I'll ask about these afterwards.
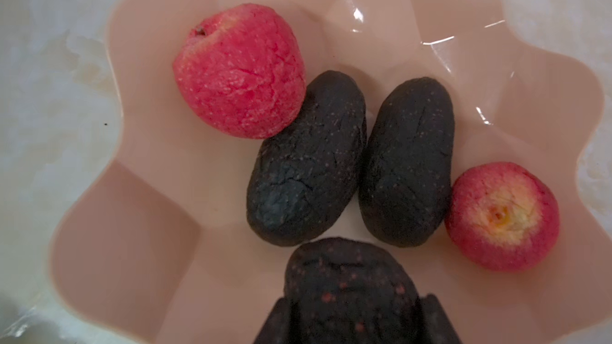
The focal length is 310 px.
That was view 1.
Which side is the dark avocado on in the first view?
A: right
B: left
A

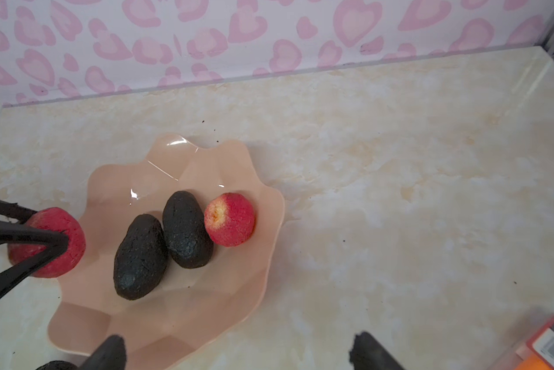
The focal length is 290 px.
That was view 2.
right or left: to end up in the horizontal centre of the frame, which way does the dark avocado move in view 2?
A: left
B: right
B

